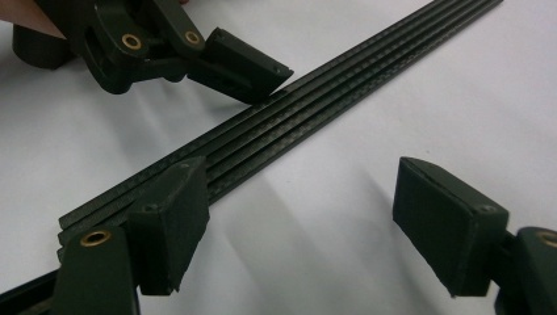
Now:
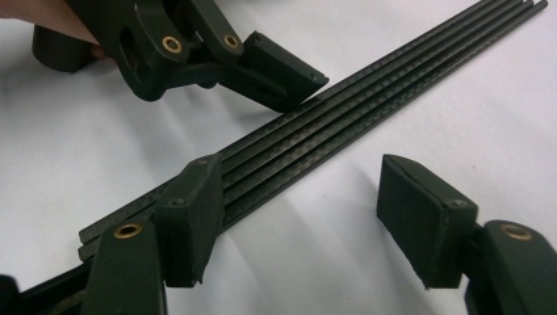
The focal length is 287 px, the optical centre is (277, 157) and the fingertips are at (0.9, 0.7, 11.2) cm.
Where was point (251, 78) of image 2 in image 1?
[215, 71]
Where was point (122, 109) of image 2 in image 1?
[102, 103]
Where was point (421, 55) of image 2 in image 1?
[384, 48]
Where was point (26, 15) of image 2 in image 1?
[4, 14]
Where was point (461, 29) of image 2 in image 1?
[424, 22]
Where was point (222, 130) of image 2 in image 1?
[196, 122]
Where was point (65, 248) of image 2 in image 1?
[46, 234]
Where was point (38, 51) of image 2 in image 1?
[19, 49]
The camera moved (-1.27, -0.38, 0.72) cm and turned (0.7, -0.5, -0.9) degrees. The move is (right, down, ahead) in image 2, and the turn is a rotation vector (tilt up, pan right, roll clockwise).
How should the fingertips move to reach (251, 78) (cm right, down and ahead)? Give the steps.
Match in image 1: (215, 71)
Lens distortion: small
Without the rotation = (215, 71) rotated by (-0.7, 0.5, 0.9) degrees = (219, 74)
Shift in x = 219 - 251 = -32 px
Pixels from centre = 219 - 277 = -58 px
Depth = (focal length * move right - pixels from centre * move ahead) / shift = (287 * (-1.27) - (-58) * 0.72) / (-32) = (-364.49 - (-41.76)) / (-32) = -322.73 / (-32) = 10.1 cm
Right of the camera = (x - centre x) * depth / focal length = (251 - 277) * 10.1 / 287 = -0.9 cm
Down from the camera = (y - centre y) * depth / focal length = (78 - 157) * 10.1 / 287 = -2.8 cm
From the fingertips = (right, down, depth) - fingertips = (-0.9, -2.8, 10.1) - (0.9, 0.7, 11.2) = (-1.8, -3.5, -1.1) cm
Between the fingers? no
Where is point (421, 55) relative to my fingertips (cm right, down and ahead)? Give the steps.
Match in image 1: (384, 48)
Lens distortion: small
Without the rotation = (384, 48) rotated by (-0.7, 0.5, 0.9) degrees = (388, 53)
Shift in x = 388 - 421 = -33 px
Pixels from centre = 388 - 277 = 111 px
Depth = (focal length * move right - pixels from centre * move ahead) / shift = (287 * (-1.27) - 111 * 0.72) / (-33) = (-364.49 - 79.92) / (-33) = -444.41 / (-33) = 13.5 cm
Right of the camera = (x - centre x) * depth / focal length = (421 - 277) * 13.5 / 287 = 6.8 cm
Down from the camera = (y - centre y) * depth / focal length = (55 - 157) * 13.5 / 287 = -4.8 cm
From the fingertips = (right, down, depth) - fingertips = (6.8, -4.8, 13.5) - (0.9, 0.7, 11.2) = (5.9, -5.5, 2.3) cm
Between the fingers? no
